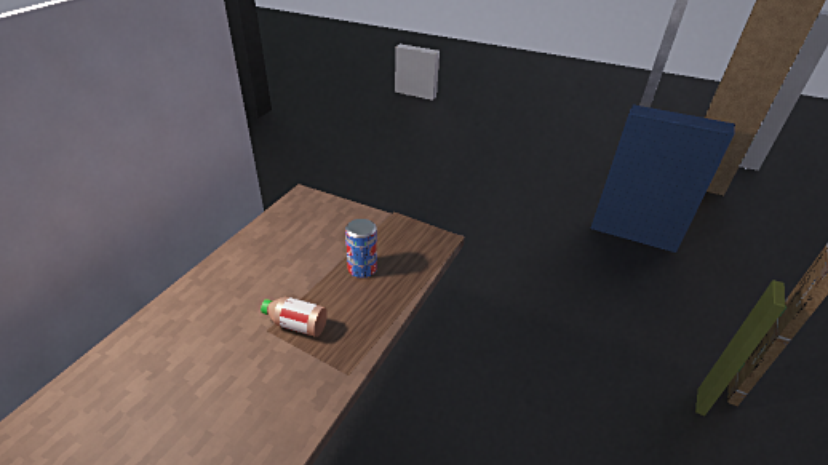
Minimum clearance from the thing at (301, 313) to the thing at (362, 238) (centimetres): 14.1
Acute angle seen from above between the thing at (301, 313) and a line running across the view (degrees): 17
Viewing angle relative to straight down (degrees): 53
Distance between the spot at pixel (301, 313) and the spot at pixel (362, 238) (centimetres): 20.5
